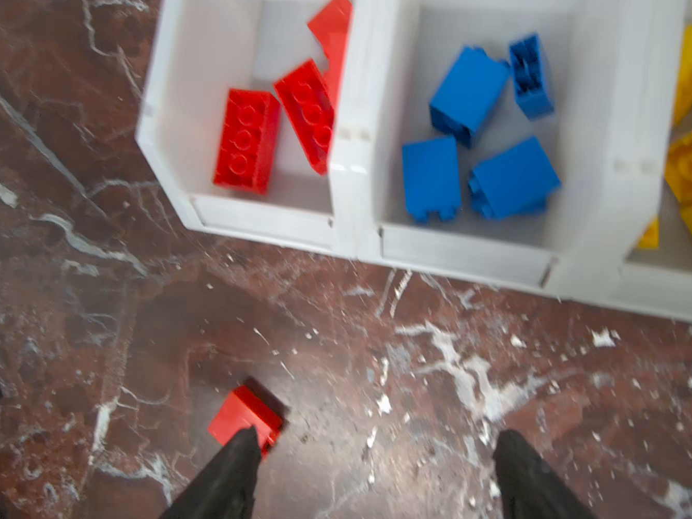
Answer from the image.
> In image terms, which way, left or right, should the gripper shift to go from the blue lego located at (x=469, y=92) over to the red lego brick located at (x=248, y=137)?
left
> An arm moving in from the image's left side grabs the first object it reaches horizontally. Which is it, the blue lego located at (x=469, y=92) or the red lego brick located at (x=248, y=137)?
the red lego brick
